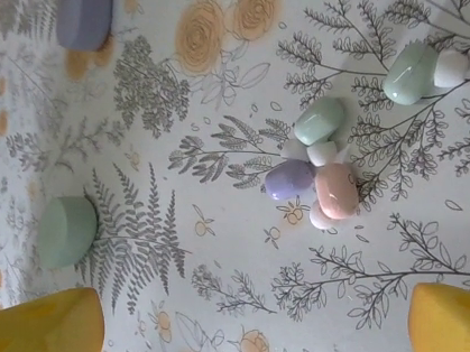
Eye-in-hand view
Q1. Which image half, left or right, should the arm drop a lid in so it is on the other side from the bluish-lilac case near <83, 5>?
A1. right

Q2. Would turning the camera left swing it away from or toward the mint case near <68, 231>?
A2. toward

Q3. To push the mint case near <68, 231> aside, should the gripper travel along the left or right part of the frame?
A3. left

